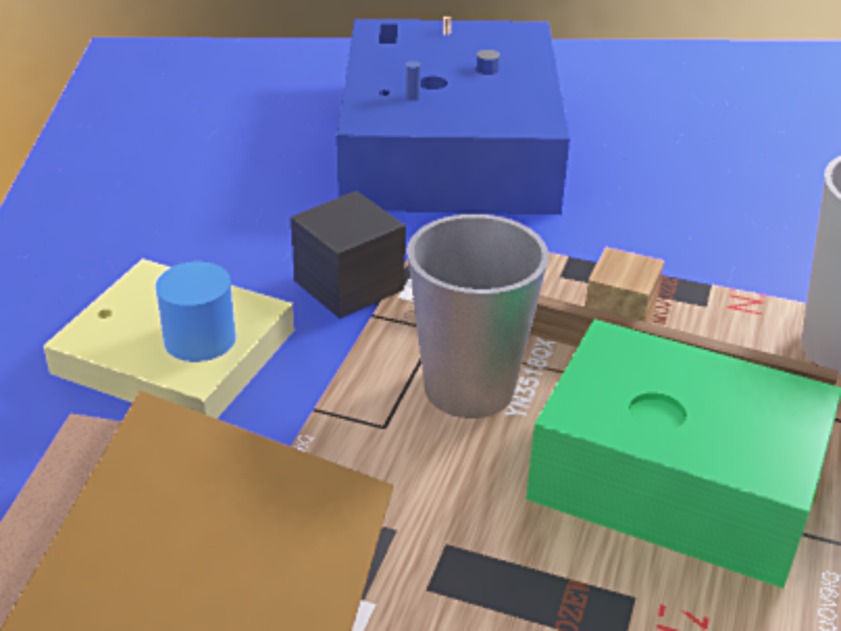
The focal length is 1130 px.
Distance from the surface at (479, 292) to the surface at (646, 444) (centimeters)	10
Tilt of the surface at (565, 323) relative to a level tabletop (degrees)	89
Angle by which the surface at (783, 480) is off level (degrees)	0
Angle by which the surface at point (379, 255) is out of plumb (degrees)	0
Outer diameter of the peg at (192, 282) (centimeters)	4
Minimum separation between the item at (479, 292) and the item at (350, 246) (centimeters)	6
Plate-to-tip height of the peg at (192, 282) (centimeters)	4
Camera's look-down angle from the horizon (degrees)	37
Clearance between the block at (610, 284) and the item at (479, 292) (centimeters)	5
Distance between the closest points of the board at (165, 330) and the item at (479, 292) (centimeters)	8
